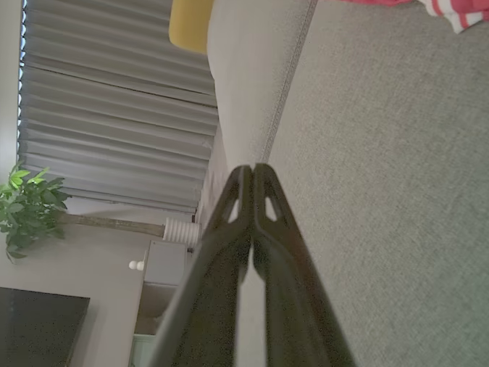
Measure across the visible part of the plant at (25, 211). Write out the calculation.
True size ≈ 73.8 cm
Endpoints: (0, 232), (61, 184)
Size in the image = sqrt((61 - 0)^2 + (232 - 184)^2) = 78 px
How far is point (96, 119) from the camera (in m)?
3.846
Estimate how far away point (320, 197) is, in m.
0.256
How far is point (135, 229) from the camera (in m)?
3.624
